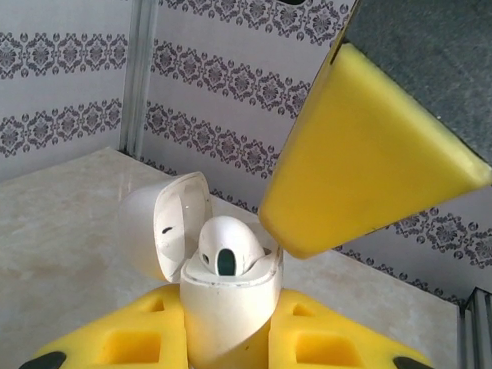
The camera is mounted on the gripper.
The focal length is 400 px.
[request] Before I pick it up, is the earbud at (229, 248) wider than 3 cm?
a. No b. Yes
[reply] a.
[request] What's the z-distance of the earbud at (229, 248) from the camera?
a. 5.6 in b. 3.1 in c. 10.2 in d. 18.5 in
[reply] b.
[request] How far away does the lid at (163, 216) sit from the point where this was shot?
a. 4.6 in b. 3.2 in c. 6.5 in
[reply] b.
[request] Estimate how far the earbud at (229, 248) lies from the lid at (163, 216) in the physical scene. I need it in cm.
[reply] 1.6 cm
